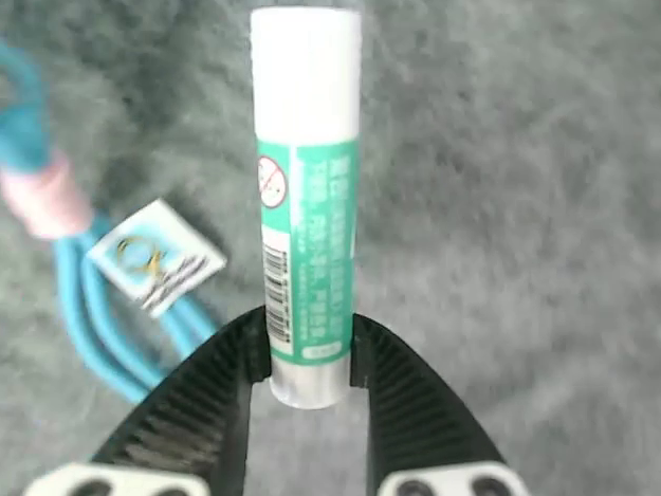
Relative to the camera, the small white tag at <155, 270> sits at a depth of 15.0 centimetres.
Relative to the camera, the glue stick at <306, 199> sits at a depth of 9.5 centimetres.
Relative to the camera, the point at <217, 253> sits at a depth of 15.4 centimetres.
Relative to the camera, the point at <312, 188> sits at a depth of 9.4 centimetres.
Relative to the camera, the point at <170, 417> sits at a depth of 8.9 centimetres.
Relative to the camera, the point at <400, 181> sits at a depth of 14.4 centimetres.
